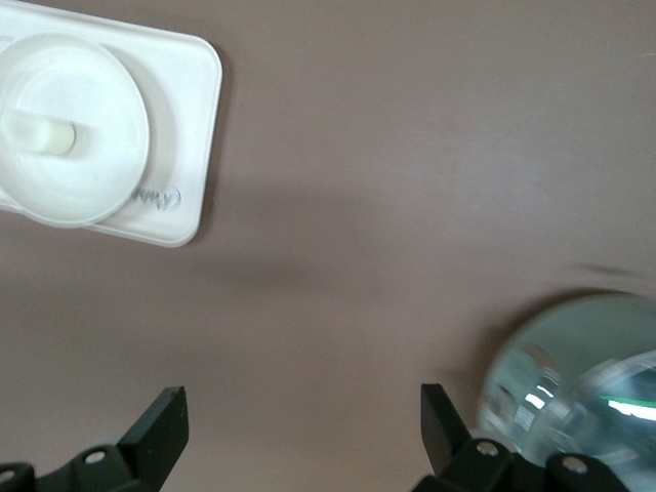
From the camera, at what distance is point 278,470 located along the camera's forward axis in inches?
18.79

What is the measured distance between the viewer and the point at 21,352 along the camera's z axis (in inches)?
19.18

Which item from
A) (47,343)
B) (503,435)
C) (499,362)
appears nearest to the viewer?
(503,435)

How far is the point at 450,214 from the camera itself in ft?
1.34

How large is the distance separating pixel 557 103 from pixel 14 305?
2.125 feet

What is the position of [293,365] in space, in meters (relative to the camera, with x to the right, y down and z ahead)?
(-0.042, 0.135, 0.454)

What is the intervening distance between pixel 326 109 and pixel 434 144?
0.12m

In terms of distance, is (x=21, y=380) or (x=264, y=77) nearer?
(x=264, y=77)

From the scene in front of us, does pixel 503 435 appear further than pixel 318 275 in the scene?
No

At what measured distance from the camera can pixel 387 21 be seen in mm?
387

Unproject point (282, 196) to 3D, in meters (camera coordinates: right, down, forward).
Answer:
(-0.051, -0.055, 0.425)

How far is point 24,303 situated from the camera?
1.562 ft

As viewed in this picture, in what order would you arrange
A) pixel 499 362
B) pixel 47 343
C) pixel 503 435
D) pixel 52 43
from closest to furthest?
1. pixel 503 435
2. pixel 499 362
3. pixel 52 43
4. pixel 47 343

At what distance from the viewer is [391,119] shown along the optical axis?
1.317 ft

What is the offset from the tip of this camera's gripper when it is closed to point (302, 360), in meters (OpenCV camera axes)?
(-0.021, 0.069, 0.288)

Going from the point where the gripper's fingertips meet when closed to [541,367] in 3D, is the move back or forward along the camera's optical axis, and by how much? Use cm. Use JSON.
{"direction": "forward", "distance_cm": 16.8}

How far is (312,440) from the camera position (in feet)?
1.53

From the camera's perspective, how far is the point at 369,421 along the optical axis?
45.5cm

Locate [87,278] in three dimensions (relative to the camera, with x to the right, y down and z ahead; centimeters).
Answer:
(-28.6, 3.6, 46.3)

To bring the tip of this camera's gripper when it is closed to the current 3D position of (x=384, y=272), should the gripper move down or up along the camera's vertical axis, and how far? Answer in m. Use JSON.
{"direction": "up", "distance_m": 0.034}

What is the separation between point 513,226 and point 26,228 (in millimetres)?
548

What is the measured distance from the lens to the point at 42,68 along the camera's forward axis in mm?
429

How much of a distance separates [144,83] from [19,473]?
41.5cm

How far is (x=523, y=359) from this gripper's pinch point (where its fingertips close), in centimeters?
27.0

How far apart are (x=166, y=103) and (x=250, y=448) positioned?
0.41 metres

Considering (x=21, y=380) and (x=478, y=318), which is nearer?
(x=478, y=318)

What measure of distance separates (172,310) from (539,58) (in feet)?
1.53
